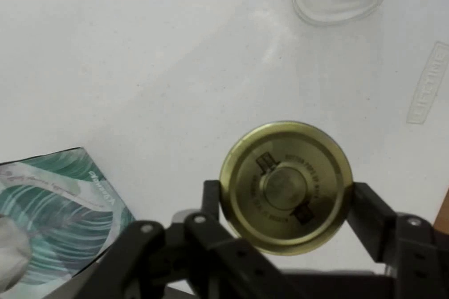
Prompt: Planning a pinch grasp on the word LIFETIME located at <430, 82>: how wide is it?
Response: 0.021 metres

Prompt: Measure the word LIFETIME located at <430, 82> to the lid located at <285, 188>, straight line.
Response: 0.236 metres

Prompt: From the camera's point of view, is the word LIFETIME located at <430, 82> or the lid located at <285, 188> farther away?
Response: the word LIFETIME

